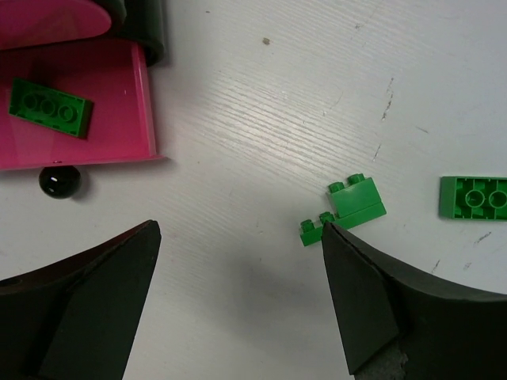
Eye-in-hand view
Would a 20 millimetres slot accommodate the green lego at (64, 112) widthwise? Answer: no
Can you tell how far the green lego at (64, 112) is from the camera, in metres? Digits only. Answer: 0.26
